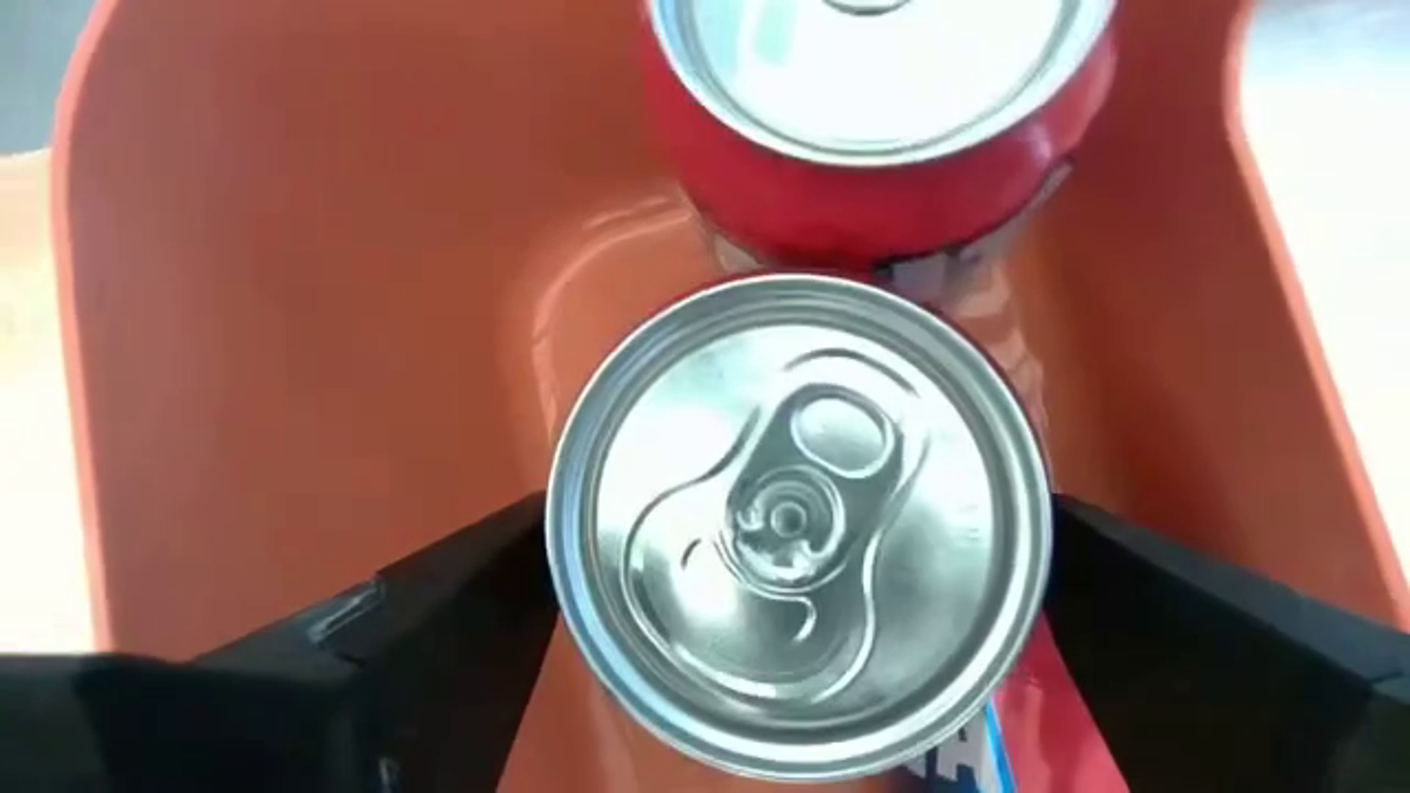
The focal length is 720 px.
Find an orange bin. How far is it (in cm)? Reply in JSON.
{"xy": [296, 199], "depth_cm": 13.8}
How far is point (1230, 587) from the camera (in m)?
0.072
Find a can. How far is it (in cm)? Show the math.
Pixel: (800, 518)
Opposite edges: (547, 527), (1049, 527)
Span in the image = 1049 - 547 = 502 px
Real span: about 5.6 cm
Depth = focal length * real span / span in the image = 720 * 5.6 / 502 = 8.0 cm
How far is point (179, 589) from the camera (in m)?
0.103
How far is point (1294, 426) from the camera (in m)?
0.109
